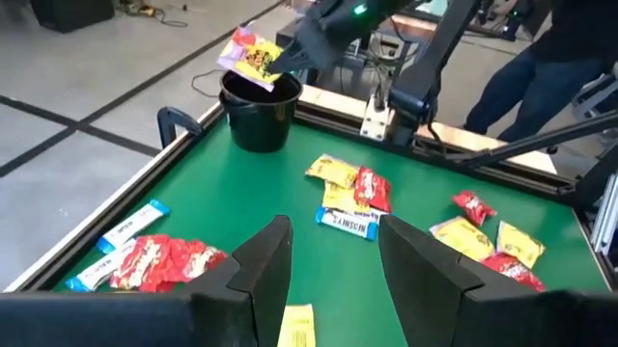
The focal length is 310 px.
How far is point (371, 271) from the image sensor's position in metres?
0.439

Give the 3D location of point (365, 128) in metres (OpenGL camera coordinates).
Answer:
(0.117, 0.103, -0.672)

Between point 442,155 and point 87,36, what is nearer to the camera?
point 442,155

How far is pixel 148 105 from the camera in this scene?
2156mm

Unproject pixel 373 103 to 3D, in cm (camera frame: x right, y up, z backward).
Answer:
(15.0, 17.6, -75.4)

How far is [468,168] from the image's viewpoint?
24.50 inches

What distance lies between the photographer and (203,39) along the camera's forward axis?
3.124 m

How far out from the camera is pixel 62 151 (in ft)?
5.602

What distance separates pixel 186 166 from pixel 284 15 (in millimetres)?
3986

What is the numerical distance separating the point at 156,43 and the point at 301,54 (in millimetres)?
3084

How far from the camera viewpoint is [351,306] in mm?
398

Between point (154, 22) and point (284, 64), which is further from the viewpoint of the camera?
point (154, 22)

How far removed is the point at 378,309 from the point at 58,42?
3415mm

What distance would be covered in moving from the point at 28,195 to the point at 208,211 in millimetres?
1542

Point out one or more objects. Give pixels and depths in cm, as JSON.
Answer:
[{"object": "black bucket", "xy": [258, 109], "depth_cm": 50.8}]

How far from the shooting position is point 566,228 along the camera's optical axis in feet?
1.829

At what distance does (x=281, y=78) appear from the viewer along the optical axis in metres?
0.606

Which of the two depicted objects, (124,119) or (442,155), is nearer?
(442,155)
